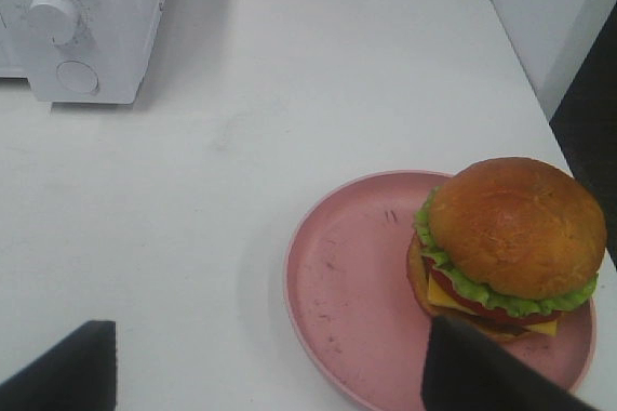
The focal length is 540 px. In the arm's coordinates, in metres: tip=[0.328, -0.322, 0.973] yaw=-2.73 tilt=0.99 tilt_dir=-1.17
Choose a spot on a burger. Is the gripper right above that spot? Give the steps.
Burger: at (504, 250)
Going straight down, the gripper lands: below the image
Gap right in the image ≈ 0.132 m
Gap up in the image ≈ 0.113 m
Image right, in the arm's axes = (cos(yaw), sin(yaw)) = (cos(-2.73), sin(-2.73)) = (-0.916, -0.400)
Image up, in the arm's axes = (-sin(yaw), cos(yaw)) = (0.400, -0.916)
Move = gap right * image right + gap up * image up = 0.132 * (-0.916, -0.400) + 0.113 * (0.400, -0.916) = (-0.076, -0.156) m
New position = tip + move = (0.328, -0.322) + (-0.076, -0.156) = (0.252, -0.478) m
Distance to move = sqrt((-0.076)^2 + (-0.156)^2) = 0.174 m
Lined up (within 0.02 m)? 0.174 >= 0.02, so no
